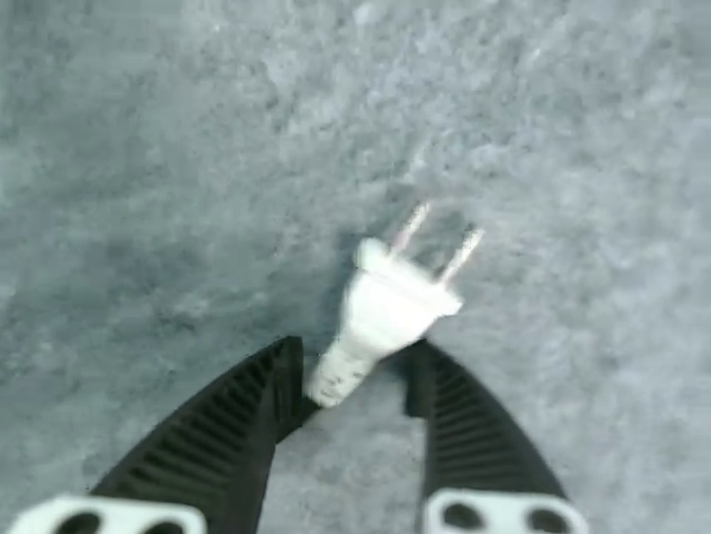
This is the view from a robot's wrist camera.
Is it the surface at (42,280) or the surface at (491,265) that's closer to the camera? Return JSON.
Answer: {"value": "surface at (491,265)"}
How much distance lies between the plug near (387,303) and the surface at (96,88), point to point? (Unit: mm) No need to be exact. Return JSON.
Answer: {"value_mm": 84}
Tell me whether the surface at (674,138) is closer to the camera than the surface at (96,88). Return JSON.
Answer: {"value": true}
If you measured straight from the surface at (674,138) to the surface at (482,391) with a ruler, what would you get? (Unit: mm) No need to be exact. Return JSON.
Answer: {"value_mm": 61}
Depth reading at the plug near (387,303)? (Unit: mm) No need to be exact. Return JSON.
Answer: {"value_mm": 110}
distance from camera to the surface at (623,288)? (Unit: mm) No need to be exact. Return JSON.
Answer: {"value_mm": 106}
What depth would a depth sensor at the camera report for the surface at (471,330)? (Unit: mm) No need to be exact. Return JSON.
Answer: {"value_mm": 115}
From this vantage point, how far off is the surface at (482,391)? (Unit: mm) No need to be exact. Return JSON.
Answer: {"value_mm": 103}
